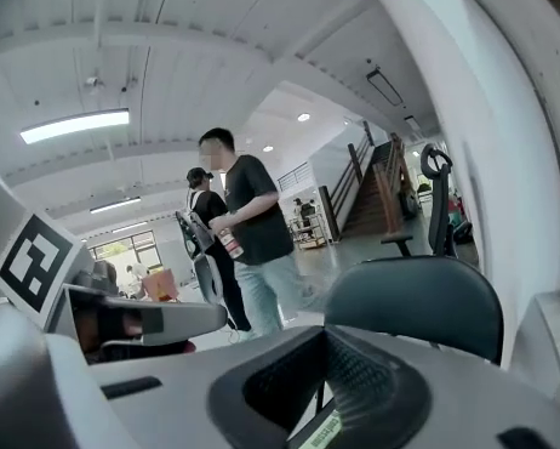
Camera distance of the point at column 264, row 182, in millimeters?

1015 mm.

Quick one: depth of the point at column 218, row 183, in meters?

3.644 m.

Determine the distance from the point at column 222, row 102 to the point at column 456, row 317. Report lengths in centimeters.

312.2 cm.

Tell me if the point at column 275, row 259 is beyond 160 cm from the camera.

No.

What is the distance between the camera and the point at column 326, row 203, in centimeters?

376.6 cm.

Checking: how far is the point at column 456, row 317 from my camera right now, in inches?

8.2 in.

